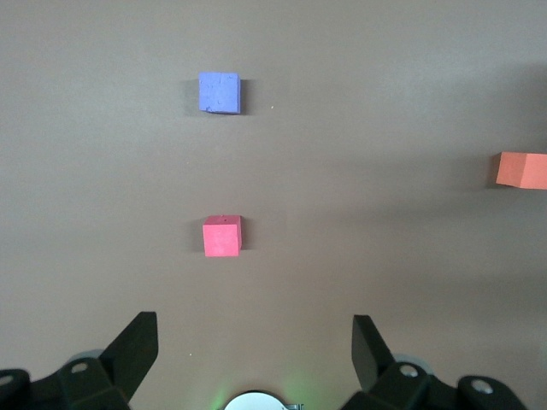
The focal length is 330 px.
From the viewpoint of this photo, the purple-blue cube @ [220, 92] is 52 cm away.
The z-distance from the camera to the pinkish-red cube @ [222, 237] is 58 cm.
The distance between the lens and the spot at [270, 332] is 69 cm.
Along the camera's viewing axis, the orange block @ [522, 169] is 56 cm out.
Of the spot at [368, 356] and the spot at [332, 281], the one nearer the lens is the spot at [368, 356].
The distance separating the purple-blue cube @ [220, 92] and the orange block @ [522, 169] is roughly 52 cm.
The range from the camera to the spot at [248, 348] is 70 cm.
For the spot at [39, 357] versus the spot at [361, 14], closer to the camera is the spot at [361, 14].
